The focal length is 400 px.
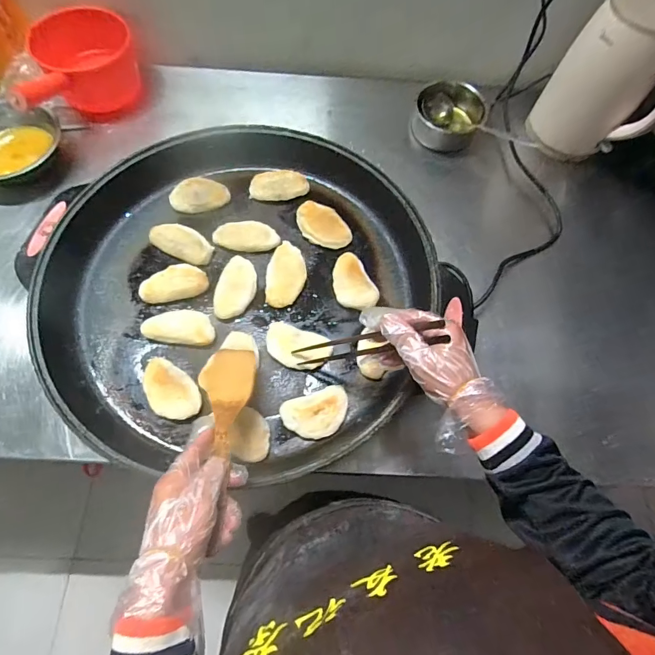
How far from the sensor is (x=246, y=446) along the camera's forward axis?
509 mm

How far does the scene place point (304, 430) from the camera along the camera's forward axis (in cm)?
52.0

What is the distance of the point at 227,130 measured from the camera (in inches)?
25.67

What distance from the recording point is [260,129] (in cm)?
65.3

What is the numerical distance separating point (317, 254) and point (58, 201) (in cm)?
39.5

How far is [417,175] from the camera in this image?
0.786 meters

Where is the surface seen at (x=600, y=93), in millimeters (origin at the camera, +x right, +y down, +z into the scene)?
(473, -406, 693)

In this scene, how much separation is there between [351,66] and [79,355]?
78.1 centimetres

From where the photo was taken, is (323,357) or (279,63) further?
(279,63)

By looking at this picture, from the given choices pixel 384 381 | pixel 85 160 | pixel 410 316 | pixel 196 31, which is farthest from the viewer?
pixel 196 31

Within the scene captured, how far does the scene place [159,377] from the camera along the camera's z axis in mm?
530

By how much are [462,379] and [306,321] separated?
10.88 inches

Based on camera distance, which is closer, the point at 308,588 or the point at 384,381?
the point at 308,588

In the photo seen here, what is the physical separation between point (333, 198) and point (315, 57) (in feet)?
1.351

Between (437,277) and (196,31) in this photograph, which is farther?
(196,31)

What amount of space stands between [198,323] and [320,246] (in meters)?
0.222

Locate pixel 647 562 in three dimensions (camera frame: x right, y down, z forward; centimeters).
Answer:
(24.2, 17.8, 30.2)

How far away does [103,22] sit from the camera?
722 millimetres

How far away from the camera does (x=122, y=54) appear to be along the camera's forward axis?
2.472ft

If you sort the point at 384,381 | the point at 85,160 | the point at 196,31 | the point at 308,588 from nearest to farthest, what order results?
1. the point at 308,588
2. the point at 384,381
3. the point at 85,160
4. the point at 196,31

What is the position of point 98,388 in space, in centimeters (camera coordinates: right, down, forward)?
(-30.4, 8.1, 53.1)

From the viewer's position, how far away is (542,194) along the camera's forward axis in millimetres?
738

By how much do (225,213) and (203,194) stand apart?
1.75 inches
